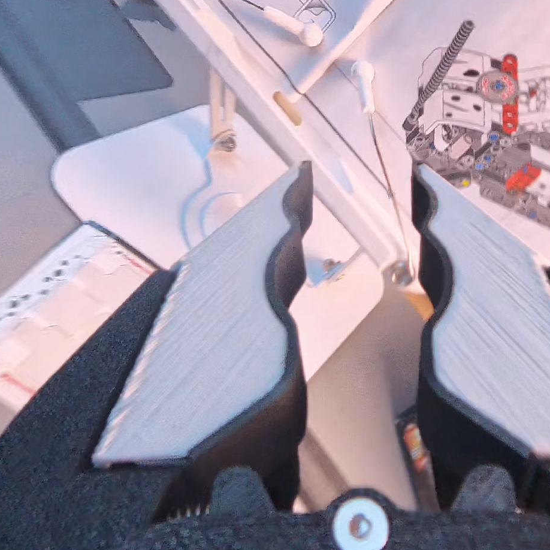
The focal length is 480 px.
Q1. Answer this for the image: the surface at 525,449 closer to the camera than the surface at 98,181?
A1. Yes.

Q2. Would you say the surface at 184,481 is behind the surface at 72,118, depth-wise, from the camera's view?
A2. No.

Q3. Is the distance from the camera to the surface at 508,51 greater than the distance to the surface at 121,242?
A3. No.

Q4. distance camera the surface at 76,171
[m]
A4. 0.351m.

